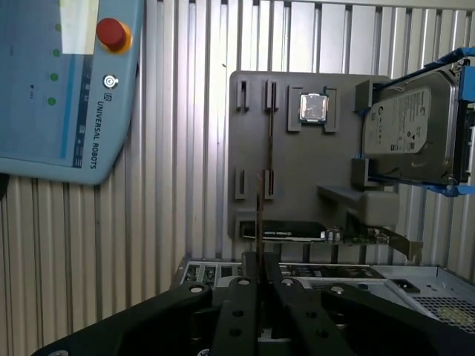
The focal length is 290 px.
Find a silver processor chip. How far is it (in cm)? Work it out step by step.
Position in the image: (314, 104)
Opposite edges: (312, 123), (314, 93)
Size in the image = sqrt((314 - 312)^2 + (123 - 93)^2) = 30 px
True size: about 3.6 cm
Depth = focal length * true size / size in the image = 290 * 3.6 / 30 = 34.8 cm
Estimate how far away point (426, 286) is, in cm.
36.6
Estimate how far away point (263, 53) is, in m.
0.372
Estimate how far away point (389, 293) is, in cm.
31.8
